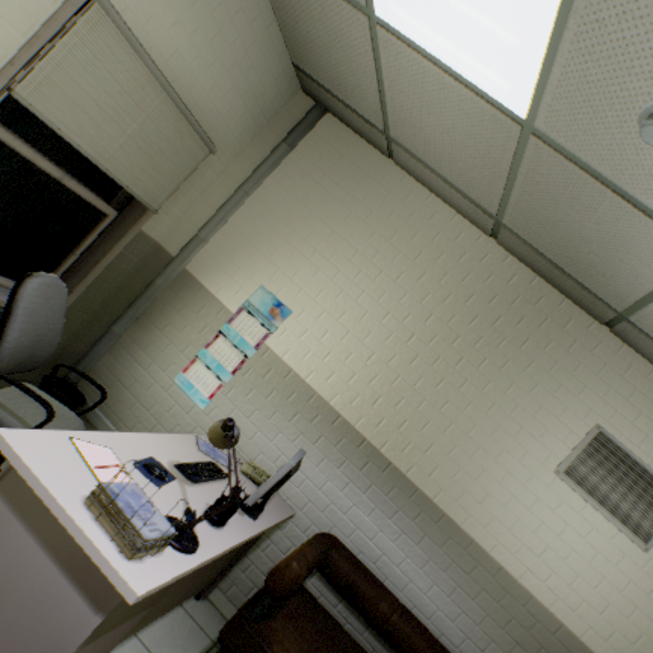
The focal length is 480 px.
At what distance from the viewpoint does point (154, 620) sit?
2811 mm

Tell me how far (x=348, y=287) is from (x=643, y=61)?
233 centimetres

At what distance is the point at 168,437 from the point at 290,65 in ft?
9.49

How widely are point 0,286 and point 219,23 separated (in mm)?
2202

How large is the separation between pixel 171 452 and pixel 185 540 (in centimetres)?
81

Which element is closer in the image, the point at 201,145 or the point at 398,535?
the point at 398,535

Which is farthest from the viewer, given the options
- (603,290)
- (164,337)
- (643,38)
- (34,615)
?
(164,337)

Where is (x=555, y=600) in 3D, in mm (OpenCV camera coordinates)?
(1494, 1790, 2878)

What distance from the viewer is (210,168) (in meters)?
4.00

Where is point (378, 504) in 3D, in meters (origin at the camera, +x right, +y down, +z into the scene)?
(0.37, 1.25, 3.26)

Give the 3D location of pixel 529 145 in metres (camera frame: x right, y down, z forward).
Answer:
(1.00, -0.87, 2.39)

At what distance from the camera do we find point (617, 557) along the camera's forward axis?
286 cm

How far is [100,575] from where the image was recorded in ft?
5.56

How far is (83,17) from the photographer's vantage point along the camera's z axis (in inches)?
103

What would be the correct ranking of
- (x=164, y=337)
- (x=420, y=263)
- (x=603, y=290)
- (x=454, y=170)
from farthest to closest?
(x=164, y=337) > (x=420, y=263) > (x=454, y=170) > (x=603, y=290)

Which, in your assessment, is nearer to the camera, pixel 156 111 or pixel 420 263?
pixel 156 111

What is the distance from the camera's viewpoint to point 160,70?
316 centimetres

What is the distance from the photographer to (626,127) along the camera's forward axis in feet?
6.09

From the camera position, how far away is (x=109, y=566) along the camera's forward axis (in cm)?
161

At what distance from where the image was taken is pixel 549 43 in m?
1.88

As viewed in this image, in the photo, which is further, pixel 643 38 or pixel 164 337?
pixel 164 337

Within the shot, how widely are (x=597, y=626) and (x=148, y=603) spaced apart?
271 centimetres

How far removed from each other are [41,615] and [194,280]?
2.65 metres
